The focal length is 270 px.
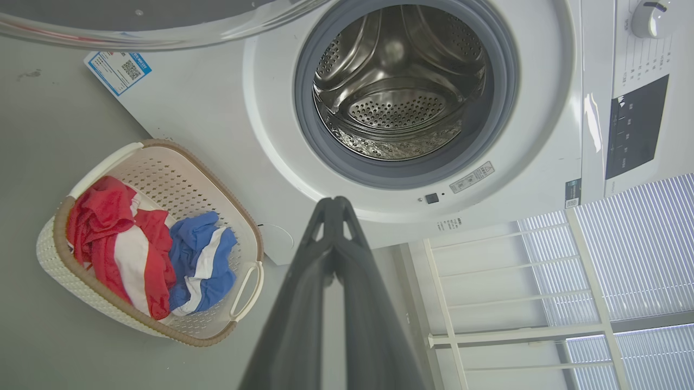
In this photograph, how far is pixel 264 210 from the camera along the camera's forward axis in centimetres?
59.9

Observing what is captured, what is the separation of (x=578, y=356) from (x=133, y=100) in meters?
2.808

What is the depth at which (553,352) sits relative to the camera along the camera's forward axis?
1915mm

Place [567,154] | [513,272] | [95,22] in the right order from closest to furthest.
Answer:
[95,22] → [567,154] → [513,272]

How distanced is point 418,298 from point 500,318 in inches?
24.35

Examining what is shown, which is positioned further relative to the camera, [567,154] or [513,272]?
[513,272]

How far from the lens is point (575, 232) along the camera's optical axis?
1773mm

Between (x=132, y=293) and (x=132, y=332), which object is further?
(x=132, y=332)

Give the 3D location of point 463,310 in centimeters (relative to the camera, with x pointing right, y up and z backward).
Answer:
(91.5, -91.4, -211.6)

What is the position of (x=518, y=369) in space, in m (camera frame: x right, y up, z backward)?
(1.302, -1.330, -2.007)

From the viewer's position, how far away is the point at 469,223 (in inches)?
21.32

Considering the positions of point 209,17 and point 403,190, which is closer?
point 209,17

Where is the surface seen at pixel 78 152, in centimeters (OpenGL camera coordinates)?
(-43.9, 6.9, -41.1)

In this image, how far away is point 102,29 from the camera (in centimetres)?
18.5

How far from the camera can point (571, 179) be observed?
17.80 inches

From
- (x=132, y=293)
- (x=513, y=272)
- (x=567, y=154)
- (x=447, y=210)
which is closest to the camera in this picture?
(x=132, y=293)

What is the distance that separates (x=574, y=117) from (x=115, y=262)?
680 mm

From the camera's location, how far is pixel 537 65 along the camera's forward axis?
35.8 centimetres

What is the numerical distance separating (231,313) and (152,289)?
0.130m

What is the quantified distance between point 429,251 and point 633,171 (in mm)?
1825

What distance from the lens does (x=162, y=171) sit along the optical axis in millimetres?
448

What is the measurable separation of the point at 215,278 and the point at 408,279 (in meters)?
1.770

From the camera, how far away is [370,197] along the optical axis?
1.825 ft
